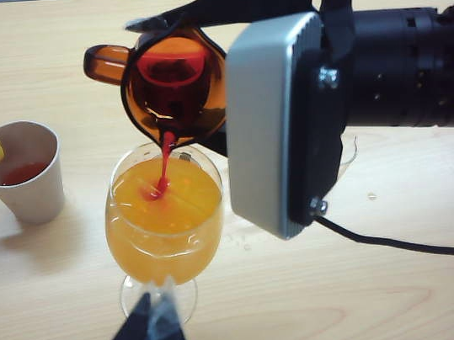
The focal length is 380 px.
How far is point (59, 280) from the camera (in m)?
0.377
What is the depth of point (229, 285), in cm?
38.9
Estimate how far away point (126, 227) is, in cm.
21.5
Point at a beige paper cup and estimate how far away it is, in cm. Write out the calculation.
Location: (29, 144)
Edge pixels: (13, 122), (21, 221)
Apparent size = sqrt((21 - 13)^2 + (221 - 122)^2) = 99 px
Real size ≈ 10.4 cm
Depth = focal length * real size / apparent size = 380 * 10.4 / 99 = 39.9 cm
